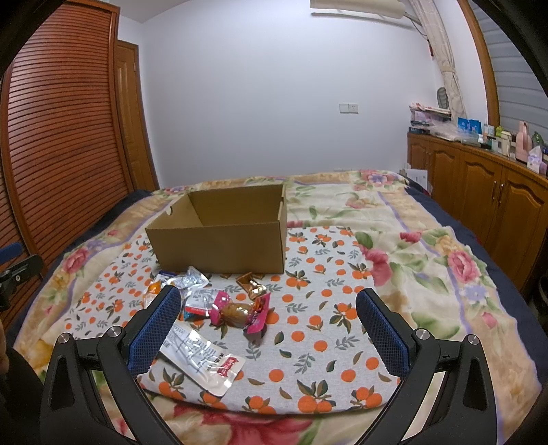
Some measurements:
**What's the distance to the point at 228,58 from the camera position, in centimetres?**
approx. 142.6 centimetres

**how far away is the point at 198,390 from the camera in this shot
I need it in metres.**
approx. 0.219 metres

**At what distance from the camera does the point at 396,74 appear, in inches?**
approx. 50.7 inches

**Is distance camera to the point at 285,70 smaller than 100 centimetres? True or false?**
false

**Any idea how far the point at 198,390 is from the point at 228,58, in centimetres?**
approx. 214.5 centimetres

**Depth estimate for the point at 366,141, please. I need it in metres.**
approx. 1.666 metres

